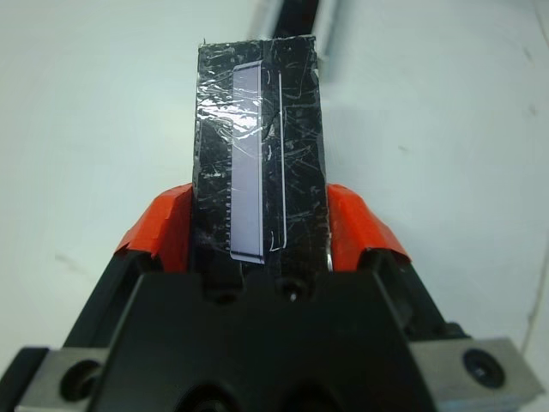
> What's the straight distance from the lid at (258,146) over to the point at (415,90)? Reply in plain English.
The segment joining the lid at (258,146) and the point at (415,90) has a length of 5.1 inches.
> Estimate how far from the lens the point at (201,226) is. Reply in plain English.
The point at (201,226) has a depth from the camera of 4.3 inches.
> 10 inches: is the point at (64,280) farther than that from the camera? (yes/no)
No.
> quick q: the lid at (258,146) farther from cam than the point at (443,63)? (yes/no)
No.
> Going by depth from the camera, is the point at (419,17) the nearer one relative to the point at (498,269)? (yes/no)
No.
